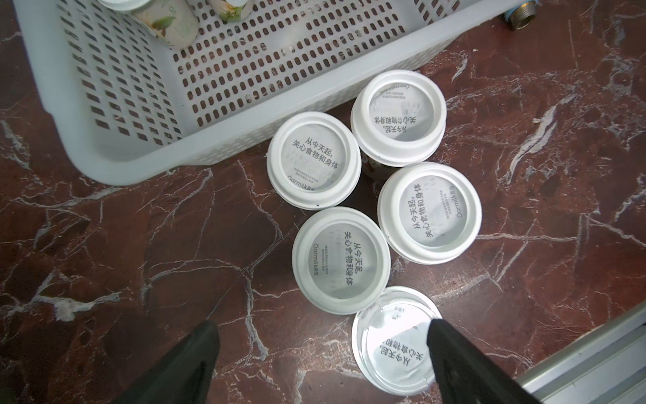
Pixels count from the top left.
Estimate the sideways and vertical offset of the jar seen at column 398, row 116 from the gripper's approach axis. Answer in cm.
Right 6 centimetres, up 6 centimetres
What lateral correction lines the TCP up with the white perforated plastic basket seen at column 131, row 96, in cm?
Left 17 centimetres
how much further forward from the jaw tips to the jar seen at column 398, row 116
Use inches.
5 inches
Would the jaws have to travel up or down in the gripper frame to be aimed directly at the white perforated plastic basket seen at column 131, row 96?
Up
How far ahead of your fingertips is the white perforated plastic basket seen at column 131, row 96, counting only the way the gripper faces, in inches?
6 inches
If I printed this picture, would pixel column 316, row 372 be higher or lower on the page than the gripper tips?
Lower
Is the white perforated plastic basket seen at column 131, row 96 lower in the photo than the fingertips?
No
